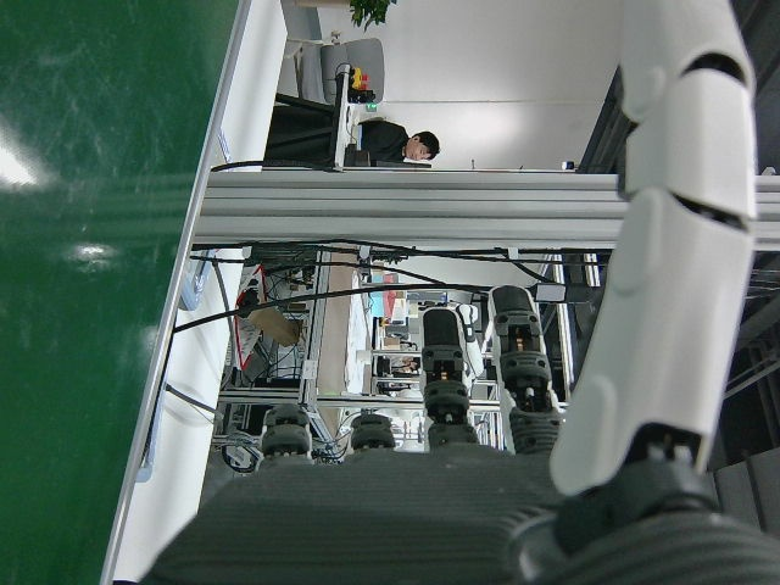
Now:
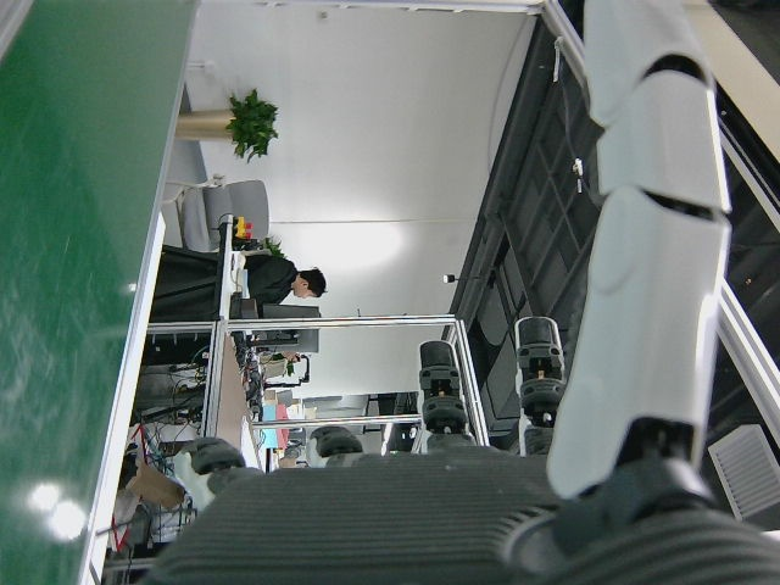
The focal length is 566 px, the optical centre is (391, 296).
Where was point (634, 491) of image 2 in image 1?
on the gripper
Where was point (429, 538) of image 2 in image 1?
on the gripper
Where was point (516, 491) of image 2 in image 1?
on the gripper
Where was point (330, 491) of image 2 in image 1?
on the gripper
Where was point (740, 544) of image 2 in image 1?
on the gripper
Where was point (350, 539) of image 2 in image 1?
on the gripper
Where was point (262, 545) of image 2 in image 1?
on the gripper
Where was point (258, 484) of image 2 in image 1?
on the gripper
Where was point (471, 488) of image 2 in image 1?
on the gripper
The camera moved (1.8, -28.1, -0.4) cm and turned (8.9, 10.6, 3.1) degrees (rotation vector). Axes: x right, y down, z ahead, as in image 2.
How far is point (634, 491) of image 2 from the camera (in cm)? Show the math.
In image 1: it moves with the camera, so can't triangulate
Depth by eye ≈ 7.6 cm
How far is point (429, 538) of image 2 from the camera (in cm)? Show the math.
In image 1: it moves with the camera, so can't triangulate
Depth by eye ≈ 8.1 cm
